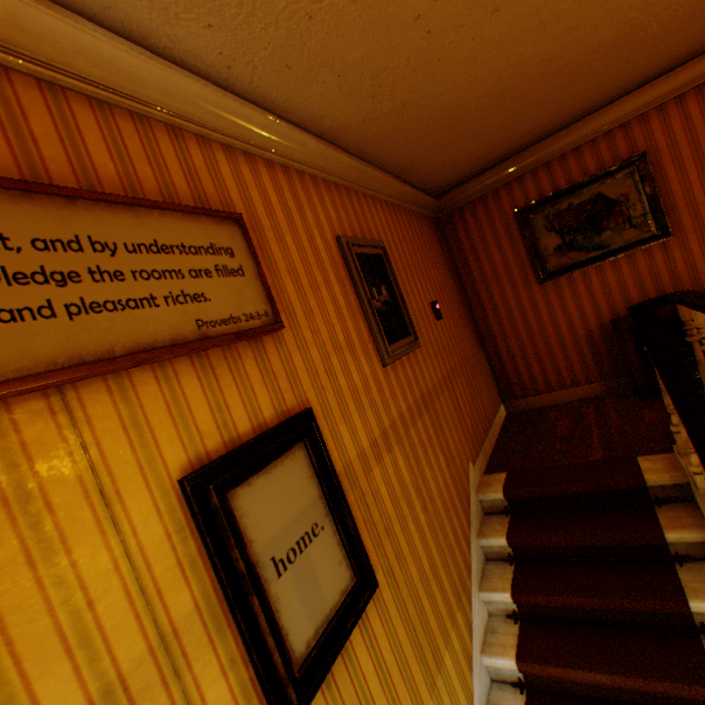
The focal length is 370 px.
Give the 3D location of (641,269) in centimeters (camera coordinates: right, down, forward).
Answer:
(336, -97, 430)

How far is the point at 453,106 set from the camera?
2.96 meters

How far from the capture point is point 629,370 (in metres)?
4.13

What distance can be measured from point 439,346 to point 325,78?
2529 millimetres

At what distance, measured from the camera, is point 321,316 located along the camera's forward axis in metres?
2.29

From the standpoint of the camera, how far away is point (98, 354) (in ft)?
3.69

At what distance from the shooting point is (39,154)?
49.2 inches

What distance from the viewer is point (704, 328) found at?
2.36 meters

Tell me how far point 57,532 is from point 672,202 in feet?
18.6

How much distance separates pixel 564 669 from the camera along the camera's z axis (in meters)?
2.36

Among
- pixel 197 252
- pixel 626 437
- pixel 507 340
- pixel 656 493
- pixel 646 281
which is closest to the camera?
pixel 197 252

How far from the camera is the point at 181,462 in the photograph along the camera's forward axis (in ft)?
4.35

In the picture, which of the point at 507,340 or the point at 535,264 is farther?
the point at 507,340

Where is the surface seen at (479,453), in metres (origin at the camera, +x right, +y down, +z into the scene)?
(1.36, 1.08, 3.95)

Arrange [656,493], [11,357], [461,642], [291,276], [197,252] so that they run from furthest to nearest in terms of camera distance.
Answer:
[656,493] > [461,642] > [291,276] > [197,252] > [11,357]

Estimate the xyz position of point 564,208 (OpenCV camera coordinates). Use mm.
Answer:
(2587, -1751, 4532)

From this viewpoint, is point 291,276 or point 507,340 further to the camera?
point 507,340

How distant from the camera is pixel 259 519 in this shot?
58.7 inches

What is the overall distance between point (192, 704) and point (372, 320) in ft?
7.15

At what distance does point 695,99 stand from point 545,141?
4.52ft

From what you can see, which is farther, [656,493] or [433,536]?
[656,493]

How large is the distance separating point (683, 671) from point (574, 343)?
3.46 metres

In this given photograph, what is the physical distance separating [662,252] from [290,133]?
4.29m
